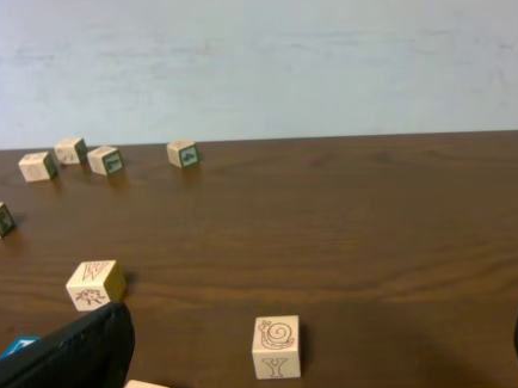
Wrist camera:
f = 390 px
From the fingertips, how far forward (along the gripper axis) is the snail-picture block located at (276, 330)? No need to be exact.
Estimated 13 cm.
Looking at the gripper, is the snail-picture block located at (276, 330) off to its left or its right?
Left, that's it.
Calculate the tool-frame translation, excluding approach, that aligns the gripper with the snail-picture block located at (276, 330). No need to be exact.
Move the gripper 3 cm to the left and 12 cm down.
